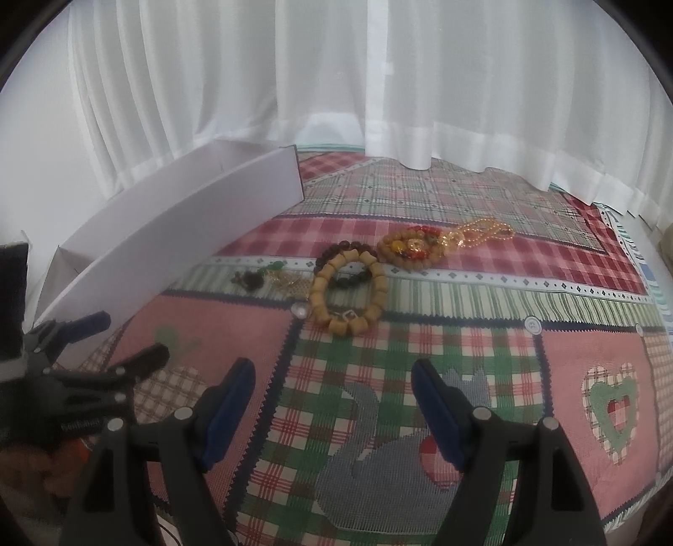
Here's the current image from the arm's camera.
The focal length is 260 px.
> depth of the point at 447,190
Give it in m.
0.393 meters
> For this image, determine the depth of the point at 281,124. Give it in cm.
52.9 centimeters
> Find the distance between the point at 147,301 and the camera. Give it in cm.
28.7 centimeters
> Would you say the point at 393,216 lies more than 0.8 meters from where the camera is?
no
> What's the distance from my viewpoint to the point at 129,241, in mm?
232 millimeters
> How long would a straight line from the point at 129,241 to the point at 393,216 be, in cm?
34.8 centimeters
